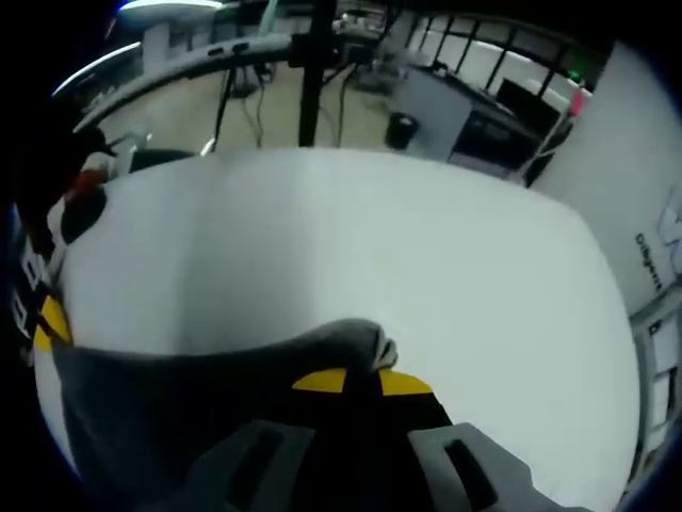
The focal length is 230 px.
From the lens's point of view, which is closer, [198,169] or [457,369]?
[457,369]

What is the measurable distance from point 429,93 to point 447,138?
519 millimetres

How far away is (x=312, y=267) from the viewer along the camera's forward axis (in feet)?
0.511

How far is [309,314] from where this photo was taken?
13.7cm

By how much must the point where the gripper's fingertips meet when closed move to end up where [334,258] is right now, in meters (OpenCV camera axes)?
(-0.026, -0.060, 0.035)

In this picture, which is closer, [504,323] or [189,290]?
[189,290]

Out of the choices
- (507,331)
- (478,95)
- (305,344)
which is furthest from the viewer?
(478,95)

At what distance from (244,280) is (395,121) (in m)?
2.067

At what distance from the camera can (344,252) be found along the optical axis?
16.8 cm

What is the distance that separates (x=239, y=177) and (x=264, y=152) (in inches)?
2.10

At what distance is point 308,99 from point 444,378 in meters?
0.435

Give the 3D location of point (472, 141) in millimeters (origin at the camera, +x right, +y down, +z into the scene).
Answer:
(971, -1017, 1467)

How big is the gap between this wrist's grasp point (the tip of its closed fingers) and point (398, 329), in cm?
2.7

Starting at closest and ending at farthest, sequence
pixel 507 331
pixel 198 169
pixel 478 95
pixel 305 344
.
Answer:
pixel 305 344 → pixel 507 331 → pixel 198 169 → pixel 478 95

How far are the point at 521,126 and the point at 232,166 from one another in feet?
7.340

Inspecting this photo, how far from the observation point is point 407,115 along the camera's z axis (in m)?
1.819

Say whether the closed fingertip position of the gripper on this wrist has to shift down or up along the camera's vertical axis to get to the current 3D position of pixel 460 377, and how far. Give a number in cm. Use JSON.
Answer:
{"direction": "down", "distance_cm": 2.2}

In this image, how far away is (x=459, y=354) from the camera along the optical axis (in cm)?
14.1

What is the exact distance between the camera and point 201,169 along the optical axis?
190 millimetres

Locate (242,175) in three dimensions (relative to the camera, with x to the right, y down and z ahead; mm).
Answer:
(-111, -90, 193)

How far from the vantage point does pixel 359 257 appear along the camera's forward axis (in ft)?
0.551

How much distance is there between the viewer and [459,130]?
1384mm

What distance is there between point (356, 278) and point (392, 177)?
138 mm

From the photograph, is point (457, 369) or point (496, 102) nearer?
point (457, 369)

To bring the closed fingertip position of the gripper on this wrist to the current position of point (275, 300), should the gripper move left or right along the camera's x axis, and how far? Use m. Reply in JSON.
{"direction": "left", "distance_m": 0.061}

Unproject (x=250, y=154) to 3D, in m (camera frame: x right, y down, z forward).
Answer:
(-0.117, -0.126, 0.215)

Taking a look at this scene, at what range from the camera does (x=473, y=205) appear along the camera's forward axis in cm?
24.6
